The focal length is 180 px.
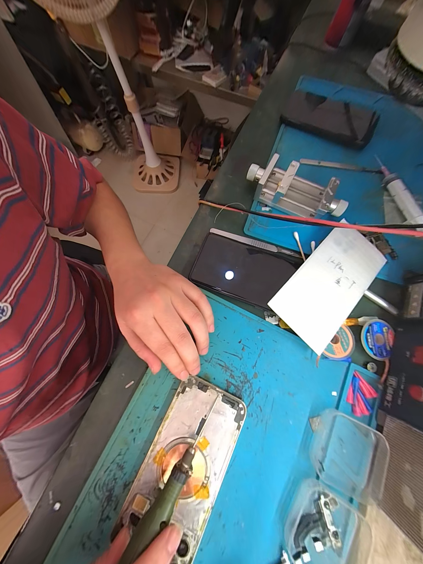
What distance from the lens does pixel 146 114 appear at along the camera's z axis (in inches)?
42.22

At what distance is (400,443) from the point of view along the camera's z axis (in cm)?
17.4

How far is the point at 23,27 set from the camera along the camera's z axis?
0.772m

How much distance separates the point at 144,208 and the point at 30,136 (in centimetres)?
100.6

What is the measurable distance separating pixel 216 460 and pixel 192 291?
0.568ft

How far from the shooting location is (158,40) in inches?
25.49

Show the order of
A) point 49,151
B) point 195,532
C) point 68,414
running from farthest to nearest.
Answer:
point 68,414, point 49,151, point 195,532

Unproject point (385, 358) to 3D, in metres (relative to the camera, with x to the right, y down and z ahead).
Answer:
(0.198, 0.087, 0.207)

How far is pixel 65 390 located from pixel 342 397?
1.307 ft

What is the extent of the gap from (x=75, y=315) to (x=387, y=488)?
0.412 m

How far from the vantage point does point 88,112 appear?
1.046 meters

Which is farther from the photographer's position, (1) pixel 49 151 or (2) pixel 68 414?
(2) pixel 68 414

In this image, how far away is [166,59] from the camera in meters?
0.655

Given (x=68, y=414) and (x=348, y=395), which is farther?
(x=68, y=414)

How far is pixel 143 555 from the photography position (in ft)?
0.430

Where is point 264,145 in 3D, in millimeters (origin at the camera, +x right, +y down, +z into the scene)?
(87, -224, 296)

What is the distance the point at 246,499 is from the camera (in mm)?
182

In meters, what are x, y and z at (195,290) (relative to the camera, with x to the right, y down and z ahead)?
(-0.018, 0.009, 0.203)

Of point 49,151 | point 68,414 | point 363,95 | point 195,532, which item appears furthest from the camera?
point 68,414

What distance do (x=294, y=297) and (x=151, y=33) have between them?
103.4cm

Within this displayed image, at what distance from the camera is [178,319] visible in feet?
0.605

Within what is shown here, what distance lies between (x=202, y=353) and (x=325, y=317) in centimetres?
15.2
